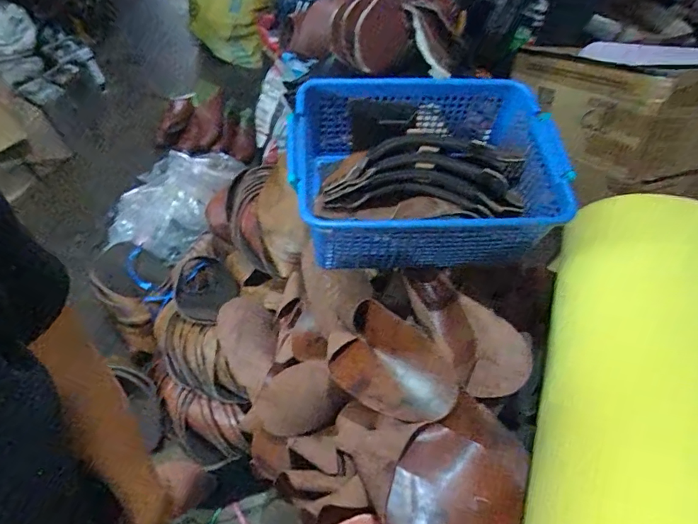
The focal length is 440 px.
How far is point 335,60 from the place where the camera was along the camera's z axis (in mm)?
1039

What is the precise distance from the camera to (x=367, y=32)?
3.742 feet

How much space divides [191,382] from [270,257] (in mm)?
370

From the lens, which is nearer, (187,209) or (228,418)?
(228,418)

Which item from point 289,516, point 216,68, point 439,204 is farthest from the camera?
point 216,68

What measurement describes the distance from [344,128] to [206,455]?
904mm

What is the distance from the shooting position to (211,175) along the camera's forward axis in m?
1.49

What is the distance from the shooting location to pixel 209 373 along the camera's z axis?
1.05 meters

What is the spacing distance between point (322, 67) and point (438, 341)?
768 mm

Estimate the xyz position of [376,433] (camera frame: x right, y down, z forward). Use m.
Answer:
(0.042, 0.254, 0.649)

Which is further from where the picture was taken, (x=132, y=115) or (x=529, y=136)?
(x=132, y=115)

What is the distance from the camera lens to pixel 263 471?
0.86 metres

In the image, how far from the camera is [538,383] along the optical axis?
32.76 inches

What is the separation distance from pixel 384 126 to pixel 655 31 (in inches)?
57.49

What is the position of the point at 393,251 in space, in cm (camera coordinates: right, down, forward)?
(6.9, -1.7, 68.1)

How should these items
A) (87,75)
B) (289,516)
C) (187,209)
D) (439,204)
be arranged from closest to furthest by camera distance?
(439,204), (289,516), (187,209), (87,75)

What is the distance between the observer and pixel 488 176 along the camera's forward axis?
706mm

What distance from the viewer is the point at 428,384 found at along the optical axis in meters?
0.65

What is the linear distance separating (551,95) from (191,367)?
3.700ft

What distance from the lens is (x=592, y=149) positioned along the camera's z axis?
1025 millimetres

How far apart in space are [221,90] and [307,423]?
5.361ft

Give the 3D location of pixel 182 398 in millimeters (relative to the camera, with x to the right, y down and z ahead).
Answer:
(-417, 341, 1092)

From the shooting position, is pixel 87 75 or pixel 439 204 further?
pixel 87 75
